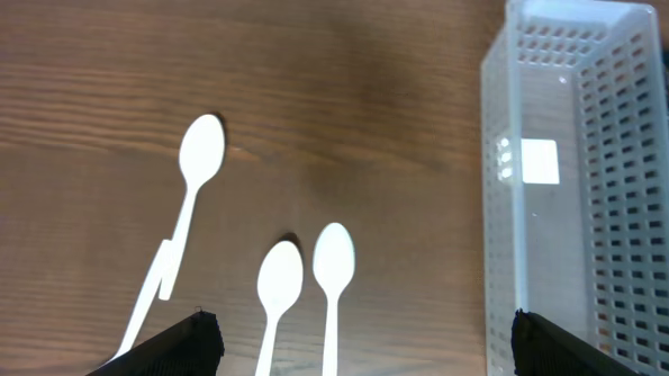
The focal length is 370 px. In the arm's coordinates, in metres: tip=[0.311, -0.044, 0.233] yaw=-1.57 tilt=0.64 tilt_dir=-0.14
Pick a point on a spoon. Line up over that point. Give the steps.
Spoon: at (333, 258)
Spot straight below the gripper: (333, 286)
Error right in the image ≈ 0.000 m
Error up in the image ≈ 0.025 m
Image right, in the arm's axes = (cos(yaw), sin(yaw)) = (cos(-1.57), sin(-1.57)) = (0.001, -1.000)
Image up, in the arm's axes = (-sin(yaw), cos(yaw)) = (1.000, 0.001)
Move = error right × image right + error up × image up = 0.000 × (0.001, -1.000) + 0.025 × (1.000, 0.001) = (0.025, 0.000) m
New position = tip + move = (0.311, -0.044) + (0.025, 0.000) = (0.336, -0.044) m
Length of the move = √(0.025² + 0.000²) = 0.025 m
Lined up to begin with (within 0.02 m)? 0.025 ≥ 0.02, so no
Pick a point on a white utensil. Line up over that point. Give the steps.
White utensil: at (204, 141)
Spot straight below the gripper: (333, 286)
Error right in the image ≈ -0.122 m
Error up in the image ≈ 0.129 m
Image right, in the arm's axes = (cos(yaw), sin(yaw)) = (cos(-1.57), sin(-1.57)) = (0.001, -1.000)
Image up, in the arm's axes = (-sin(yaw), cos(yaw)) = (1.000, 0.001)
Move = error right × image right + error up × image up = -0.122 × (0.001, -1.000) + 0.129 × (1.000, 0.001) = (0.129, 0.122) m
New position = tip + move = (0.311, -0.044) + (0.129, 0.122) = (0.440, 0.078) m
Length of the move = √(0.129² + 0.122²) = 0.178 m
Lined up to begin with (within 0.02 m)? 0.178 ≥ 0.02, so no
